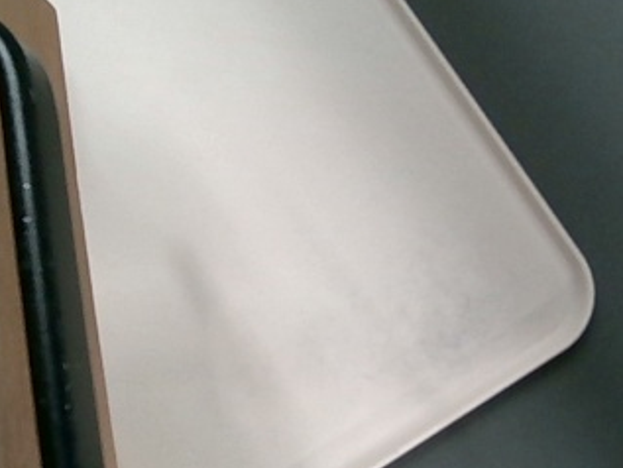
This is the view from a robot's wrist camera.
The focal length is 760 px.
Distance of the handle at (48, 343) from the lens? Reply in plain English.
The estimated depth of the handle at (48, 343) from the camera is 13.0 cm.
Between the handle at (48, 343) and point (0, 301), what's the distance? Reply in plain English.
The distance of the handle at (48, 343) from point (0, 301) is about 7.2 cm.
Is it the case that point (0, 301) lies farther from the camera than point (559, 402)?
no
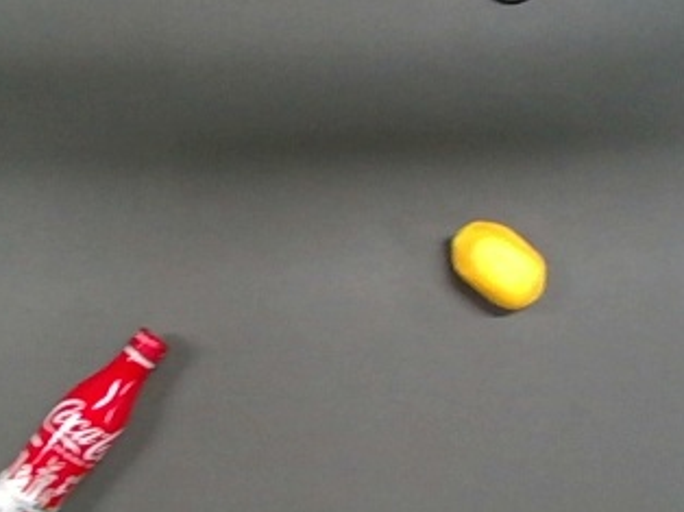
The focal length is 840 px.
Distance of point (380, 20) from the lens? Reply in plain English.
The estimated depth of point (380, 20) from the camera is 73.0 cm.
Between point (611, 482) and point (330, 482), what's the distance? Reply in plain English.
The distance of point (611, 482) from point (330, 482) is about 23.6 cm.
